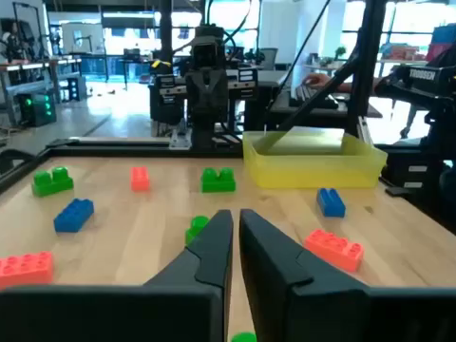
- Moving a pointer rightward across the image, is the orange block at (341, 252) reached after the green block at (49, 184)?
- yes
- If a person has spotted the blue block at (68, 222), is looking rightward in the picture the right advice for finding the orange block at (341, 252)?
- yes
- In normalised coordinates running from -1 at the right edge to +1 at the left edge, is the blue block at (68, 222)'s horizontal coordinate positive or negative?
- positive
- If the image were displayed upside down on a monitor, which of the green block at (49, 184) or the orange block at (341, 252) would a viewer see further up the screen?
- the orange block
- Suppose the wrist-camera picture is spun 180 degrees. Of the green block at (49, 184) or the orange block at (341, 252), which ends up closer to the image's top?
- the orange block
